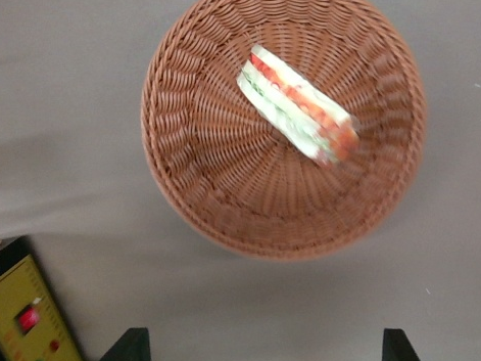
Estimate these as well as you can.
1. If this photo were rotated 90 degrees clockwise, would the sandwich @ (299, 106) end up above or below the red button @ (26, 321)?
below
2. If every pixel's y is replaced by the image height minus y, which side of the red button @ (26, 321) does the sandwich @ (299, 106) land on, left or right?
right
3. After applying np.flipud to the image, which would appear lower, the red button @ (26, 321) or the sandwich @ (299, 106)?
the sandwich
